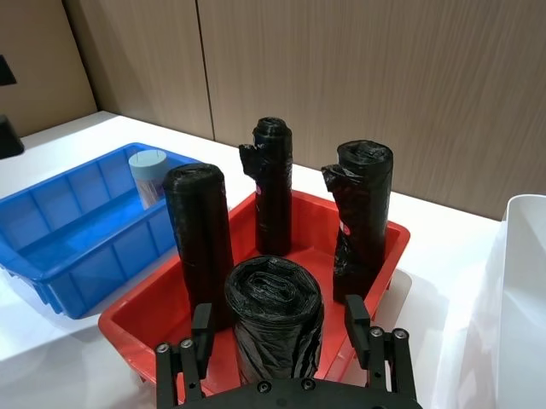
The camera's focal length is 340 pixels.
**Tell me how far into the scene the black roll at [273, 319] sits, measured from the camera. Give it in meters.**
Looks like 0.144 meters.

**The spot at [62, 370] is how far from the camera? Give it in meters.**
It's 0.297 meters away.

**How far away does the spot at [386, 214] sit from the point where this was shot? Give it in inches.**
About 11.5 inches from the camera.

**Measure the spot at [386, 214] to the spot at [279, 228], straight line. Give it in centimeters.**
They're about 12.8 centimeters apart.

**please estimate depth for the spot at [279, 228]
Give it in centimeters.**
Looks like 38.1 centimeters.

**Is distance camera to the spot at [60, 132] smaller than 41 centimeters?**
No.

